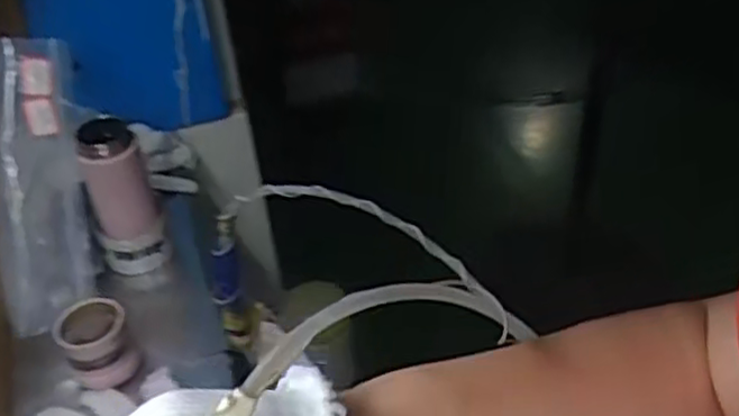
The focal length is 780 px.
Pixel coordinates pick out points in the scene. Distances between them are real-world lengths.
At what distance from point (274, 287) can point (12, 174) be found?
0.609 m

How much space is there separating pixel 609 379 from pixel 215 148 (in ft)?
2.954

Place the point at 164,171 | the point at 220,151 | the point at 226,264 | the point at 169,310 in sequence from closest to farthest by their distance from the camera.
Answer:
the point at 226,264
the point at 169,310
the point at 164,171
the point at 220,151

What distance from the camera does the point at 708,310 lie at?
0.375 metres

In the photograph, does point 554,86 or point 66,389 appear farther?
point 554,86

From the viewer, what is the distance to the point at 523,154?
2586 millimetres

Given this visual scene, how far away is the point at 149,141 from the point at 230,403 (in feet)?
2.734

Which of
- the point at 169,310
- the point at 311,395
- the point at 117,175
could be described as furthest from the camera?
the point at 169,310

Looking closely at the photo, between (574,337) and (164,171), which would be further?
(164,171)

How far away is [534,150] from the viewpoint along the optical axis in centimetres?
264.5

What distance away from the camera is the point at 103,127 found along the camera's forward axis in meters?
0.848

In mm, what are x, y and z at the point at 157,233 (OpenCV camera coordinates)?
(-242, 29, 892)

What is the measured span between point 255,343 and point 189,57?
41.8cm

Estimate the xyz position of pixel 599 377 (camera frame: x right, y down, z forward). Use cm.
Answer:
(10.2, 7.5, 34.7)

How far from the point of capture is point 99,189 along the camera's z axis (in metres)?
0.846

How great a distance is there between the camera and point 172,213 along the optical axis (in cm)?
98.6

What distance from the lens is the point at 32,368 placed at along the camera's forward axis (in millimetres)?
886

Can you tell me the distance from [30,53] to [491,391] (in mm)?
639

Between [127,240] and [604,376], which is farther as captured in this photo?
[127,240]

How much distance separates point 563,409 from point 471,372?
0.042 metres

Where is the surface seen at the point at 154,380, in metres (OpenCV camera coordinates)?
(-0.216, 0.173, 0.782)

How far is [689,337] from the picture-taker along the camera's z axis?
364 millimetres

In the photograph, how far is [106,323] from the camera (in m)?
0.801
